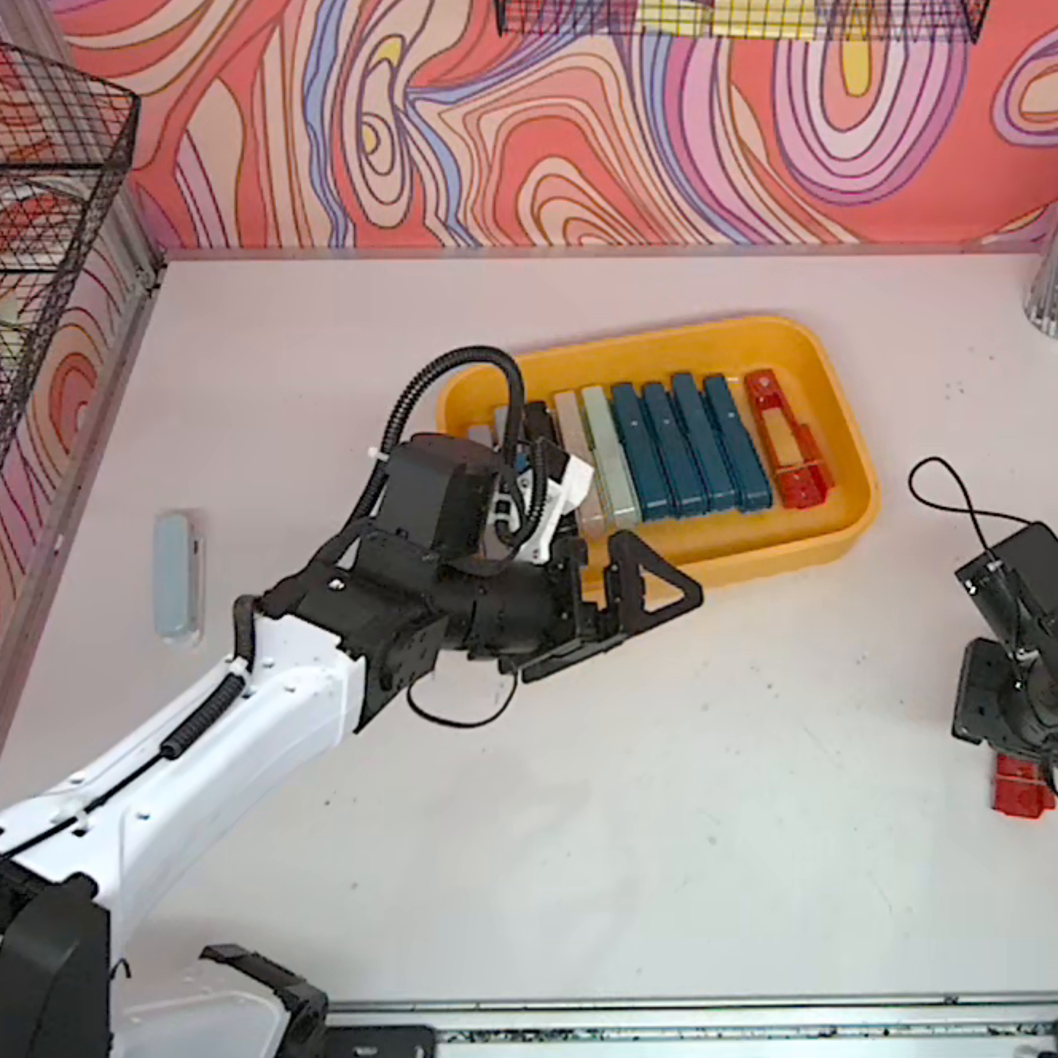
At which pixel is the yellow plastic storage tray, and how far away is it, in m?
(819, 362), 1.055 m
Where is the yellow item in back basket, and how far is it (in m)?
(770, 5), 0.940 m
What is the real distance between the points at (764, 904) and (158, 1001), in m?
0.42
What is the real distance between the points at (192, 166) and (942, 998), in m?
1.00
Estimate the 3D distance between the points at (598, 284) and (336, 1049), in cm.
74.9
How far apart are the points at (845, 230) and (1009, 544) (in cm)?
62.8
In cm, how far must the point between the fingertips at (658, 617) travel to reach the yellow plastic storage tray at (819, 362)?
34.3
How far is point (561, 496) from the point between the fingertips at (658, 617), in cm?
10.9
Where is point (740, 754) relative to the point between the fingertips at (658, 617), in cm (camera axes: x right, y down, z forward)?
6.3, 12.4, 9.0
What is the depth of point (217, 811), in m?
0.51
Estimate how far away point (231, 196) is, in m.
1.21
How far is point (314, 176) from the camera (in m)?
1.20
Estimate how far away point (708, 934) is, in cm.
81.4
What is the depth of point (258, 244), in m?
1.26
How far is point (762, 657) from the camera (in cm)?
93.9
